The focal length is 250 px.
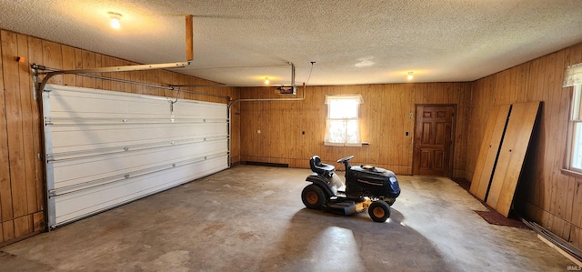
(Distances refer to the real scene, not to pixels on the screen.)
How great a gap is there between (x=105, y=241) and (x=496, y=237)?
4786mm

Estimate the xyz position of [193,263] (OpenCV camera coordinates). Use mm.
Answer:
(-992, 1292, 2531)

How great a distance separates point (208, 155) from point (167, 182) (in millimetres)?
1427

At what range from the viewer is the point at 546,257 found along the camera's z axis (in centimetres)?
267

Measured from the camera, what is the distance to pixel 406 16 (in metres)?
2.36

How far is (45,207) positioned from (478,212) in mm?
6204

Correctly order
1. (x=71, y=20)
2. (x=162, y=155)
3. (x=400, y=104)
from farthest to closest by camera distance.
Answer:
(x=400, y=104) > (x=162, y=155) > (x=71, y=20)

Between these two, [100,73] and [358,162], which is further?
[358,162]

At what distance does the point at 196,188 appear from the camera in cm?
518

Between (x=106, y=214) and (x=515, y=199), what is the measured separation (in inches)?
246

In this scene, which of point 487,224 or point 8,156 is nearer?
point 8,156

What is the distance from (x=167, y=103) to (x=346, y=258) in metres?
4.40

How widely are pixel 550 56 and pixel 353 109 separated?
3.96 meters

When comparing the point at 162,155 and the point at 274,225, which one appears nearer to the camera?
the point at 274,225

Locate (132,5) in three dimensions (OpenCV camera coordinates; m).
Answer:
(-1.40, -1.15, 2.20)

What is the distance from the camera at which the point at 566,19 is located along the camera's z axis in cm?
234

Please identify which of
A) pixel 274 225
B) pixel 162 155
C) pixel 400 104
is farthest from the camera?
pixel 400 104

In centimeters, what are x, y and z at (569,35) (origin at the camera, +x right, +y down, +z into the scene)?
(309, -111, 276)

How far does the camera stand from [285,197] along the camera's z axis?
4.64 m

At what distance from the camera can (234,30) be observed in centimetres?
280

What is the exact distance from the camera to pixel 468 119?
6.11 meters

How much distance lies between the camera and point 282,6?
2.20 meters

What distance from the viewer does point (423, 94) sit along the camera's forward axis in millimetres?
6348
